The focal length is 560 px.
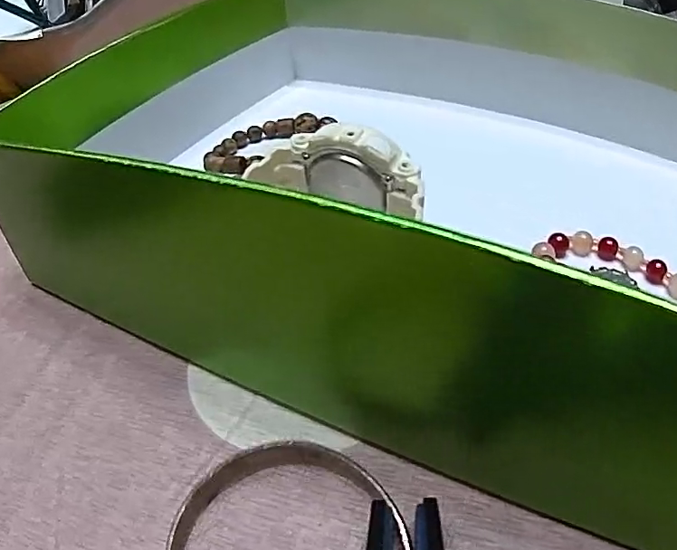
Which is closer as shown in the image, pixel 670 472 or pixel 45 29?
pixel 670 472

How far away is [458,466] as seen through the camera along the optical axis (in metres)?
0.123

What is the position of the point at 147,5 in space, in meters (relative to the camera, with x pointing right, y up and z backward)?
(-0.160, 0.227, -0.406)

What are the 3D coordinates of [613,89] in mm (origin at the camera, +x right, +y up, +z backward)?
(126, 94, -233)

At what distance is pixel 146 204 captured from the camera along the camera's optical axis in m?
0.122

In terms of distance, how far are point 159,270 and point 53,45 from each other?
1.078 ft

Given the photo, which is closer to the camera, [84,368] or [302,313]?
[302,313]

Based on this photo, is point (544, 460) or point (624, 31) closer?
point (544, 460)

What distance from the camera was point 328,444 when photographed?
0.142m

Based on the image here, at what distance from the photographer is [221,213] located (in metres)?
0.109

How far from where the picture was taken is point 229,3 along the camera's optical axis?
0.881ft

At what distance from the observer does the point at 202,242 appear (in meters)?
0.120

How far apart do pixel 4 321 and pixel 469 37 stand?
24.9 cm

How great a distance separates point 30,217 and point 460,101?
0.216 metres

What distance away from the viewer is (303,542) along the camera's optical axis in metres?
0.122

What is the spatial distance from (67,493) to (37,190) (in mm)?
90

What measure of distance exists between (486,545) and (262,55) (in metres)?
0.279

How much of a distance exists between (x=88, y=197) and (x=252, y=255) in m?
0.057

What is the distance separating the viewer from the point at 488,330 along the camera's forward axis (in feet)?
0.294

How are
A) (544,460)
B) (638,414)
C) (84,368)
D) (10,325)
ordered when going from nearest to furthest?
(638,414), (544,460), (84,368), (10,325)

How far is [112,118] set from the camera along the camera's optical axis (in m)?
0.233

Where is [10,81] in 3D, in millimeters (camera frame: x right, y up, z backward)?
(-272, 170, -385)

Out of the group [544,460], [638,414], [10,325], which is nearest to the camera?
[638,414]
